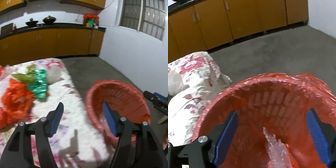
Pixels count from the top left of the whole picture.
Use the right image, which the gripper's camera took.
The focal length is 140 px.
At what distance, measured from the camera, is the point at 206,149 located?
7.5 cm

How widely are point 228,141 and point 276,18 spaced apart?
185.7 centimetres

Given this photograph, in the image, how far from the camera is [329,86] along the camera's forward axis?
0.88m

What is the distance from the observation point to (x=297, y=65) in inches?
45.02

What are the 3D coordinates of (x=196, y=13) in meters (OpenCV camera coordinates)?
(-0.712, -0.835, 1.380)

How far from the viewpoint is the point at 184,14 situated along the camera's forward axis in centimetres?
134.8

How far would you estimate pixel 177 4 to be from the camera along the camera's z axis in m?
1.60

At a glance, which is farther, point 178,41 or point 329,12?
point 178,41

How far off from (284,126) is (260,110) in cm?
8.9

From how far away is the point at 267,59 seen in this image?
133.3cm

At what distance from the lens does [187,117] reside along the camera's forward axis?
27.7 centimetres

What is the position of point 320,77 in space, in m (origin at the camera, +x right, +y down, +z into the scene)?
(0.538, -0.050, 0.966)

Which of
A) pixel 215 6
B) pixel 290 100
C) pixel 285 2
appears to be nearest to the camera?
pixel 290 100

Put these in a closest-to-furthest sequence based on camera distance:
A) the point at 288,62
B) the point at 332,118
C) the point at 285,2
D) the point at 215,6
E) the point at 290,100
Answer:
the point at 332,118
the point at 290,100
the point at 288,62
the point at 215,6
the point at 285,2

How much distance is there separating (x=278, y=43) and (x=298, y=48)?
284 millimetres

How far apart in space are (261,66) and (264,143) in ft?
3.12

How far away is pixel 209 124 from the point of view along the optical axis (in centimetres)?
27.6

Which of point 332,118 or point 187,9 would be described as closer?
point 332,118

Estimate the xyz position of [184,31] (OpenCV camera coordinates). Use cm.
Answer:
(-87.8, -63.7, 147.2)

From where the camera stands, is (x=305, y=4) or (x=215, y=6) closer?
(x=215, y=6)

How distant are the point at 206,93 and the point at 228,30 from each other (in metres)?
1.44

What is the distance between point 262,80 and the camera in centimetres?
31.3

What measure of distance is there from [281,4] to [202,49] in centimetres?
120.6
